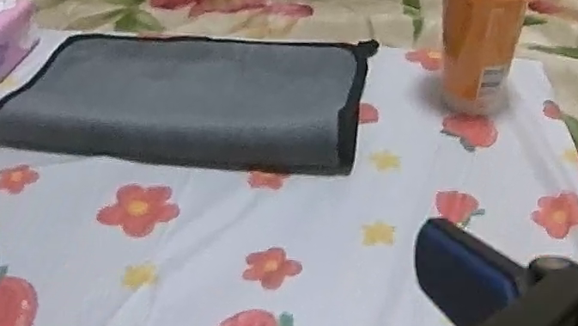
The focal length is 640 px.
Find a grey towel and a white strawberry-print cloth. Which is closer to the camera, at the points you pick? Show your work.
Grey towel: pixel (185, 99), depth ≈ 54.6 cm
White strawberry-print cloth: pixel (142, 282), depth ≈ 38.2 cm
Depths: 38.2 < 54.6
Closer: white strawberry-print cloth
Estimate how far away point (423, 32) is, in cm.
68.2
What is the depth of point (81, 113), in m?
0.518
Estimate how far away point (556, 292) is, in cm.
7.7
